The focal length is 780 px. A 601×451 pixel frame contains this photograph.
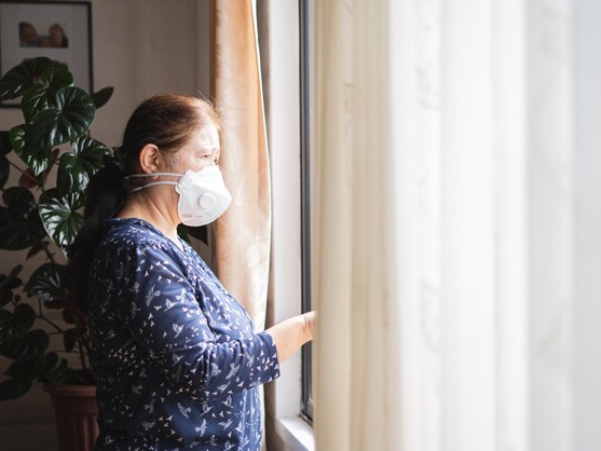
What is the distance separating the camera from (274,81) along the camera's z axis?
7.46 feet

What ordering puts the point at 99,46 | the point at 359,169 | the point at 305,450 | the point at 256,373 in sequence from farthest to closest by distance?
the point at 99,46, the point at 305,450, the point at 256,373, the point at 359,169

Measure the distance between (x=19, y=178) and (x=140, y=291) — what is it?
201cm

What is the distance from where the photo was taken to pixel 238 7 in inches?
82.6

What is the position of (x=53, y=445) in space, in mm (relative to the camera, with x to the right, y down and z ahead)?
(-1085, 965, 3429)

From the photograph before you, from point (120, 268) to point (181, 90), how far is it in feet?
7.34

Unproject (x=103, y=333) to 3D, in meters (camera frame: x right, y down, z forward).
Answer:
(-0.36, 0.20, 1.43)

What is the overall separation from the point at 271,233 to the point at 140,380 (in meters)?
0.96

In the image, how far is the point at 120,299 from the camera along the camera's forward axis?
53.4 inches

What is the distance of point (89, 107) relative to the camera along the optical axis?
2408 mm

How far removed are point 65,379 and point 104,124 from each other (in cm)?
123

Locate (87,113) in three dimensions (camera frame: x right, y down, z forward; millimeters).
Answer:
(-651, -342, 2394)

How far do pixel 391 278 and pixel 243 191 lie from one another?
1.10 metres

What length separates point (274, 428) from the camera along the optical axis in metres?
2.30

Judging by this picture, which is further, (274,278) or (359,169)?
(274,278)

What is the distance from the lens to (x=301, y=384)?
7.70ft

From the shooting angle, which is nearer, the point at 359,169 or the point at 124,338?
the point at 359,169

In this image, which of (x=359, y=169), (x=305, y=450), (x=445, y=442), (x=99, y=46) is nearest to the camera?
(x=445, y=442)

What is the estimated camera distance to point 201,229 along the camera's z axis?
9.48 ft

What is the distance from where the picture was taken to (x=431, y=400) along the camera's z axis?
97 cm

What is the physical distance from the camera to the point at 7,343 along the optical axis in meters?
2.77

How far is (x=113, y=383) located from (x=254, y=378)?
0.28 metres

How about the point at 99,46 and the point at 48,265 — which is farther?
the point at 99,46
